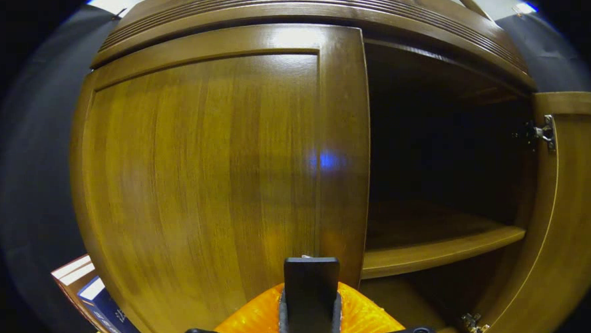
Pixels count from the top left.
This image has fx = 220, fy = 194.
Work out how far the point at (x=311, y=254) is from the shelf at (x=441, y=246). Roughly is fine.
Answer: Around 136 mm
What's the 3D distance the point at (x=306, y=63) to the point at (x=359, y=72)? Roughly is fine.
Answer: Around 34 mm
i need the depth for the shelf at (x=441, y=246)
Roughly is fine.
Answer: Around 158 mm
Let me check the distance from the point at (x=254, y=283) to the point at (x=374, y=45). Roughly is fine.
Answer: Around 225 mm
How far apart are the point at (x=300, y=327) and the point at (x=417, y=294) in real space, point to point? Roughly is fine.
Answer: Around 463 mm
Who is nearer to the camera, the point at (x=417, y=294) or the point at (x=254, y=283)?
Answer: The point at (x=254, y=283)
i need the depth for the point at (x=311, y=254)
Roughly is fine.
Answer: Around 133 mm
